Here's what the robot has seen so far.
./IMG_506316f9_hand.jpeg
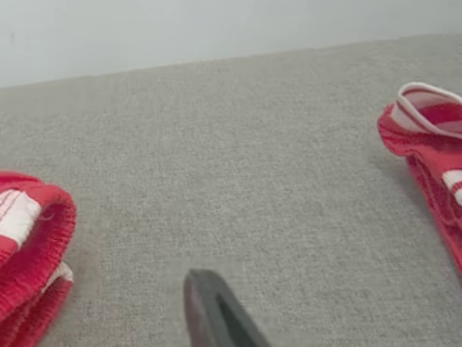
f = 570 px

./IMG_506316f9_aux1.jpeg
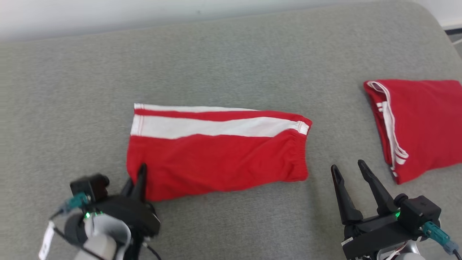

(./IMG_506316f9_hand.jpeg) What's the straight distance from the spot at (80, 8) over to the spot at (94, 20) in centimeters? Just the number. 1.7
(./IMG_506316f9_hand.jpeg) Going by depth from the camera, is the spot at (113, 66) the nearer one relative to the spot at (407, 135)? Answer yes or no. No.
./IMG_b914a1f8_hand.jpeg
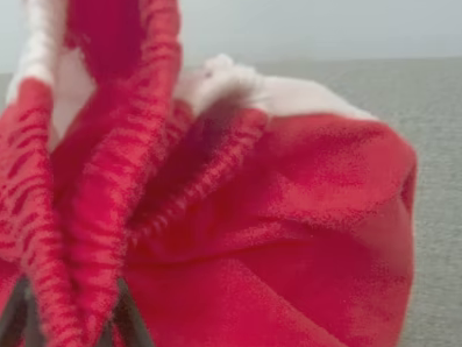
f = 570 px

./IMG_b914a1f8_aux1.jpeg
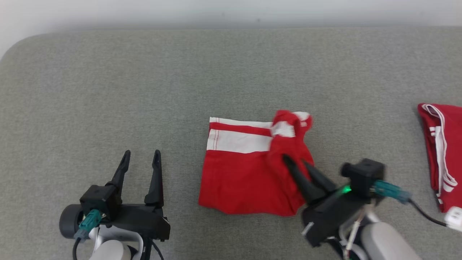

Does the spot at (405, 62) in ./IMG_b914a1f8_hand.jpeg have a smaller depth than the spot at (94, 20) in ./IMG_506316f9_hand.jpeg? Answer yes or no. Yes.
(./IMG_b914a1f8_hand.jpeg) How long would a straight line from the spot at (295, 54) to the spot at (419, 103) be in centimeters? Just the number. 23.1
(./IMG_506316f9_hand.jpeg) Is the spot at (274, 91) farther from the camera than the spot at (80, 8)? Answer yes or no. No.
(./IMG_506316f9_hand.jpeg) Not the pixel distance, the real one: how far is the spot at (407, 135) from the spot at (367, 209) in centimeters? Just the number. 3.5
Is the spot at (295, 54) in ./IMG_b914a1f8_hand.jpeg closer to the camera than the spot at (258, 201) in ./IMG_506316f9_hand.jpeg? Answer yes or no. No.
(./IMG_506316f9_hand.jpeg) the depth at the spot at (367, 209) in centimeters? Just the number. 26.2
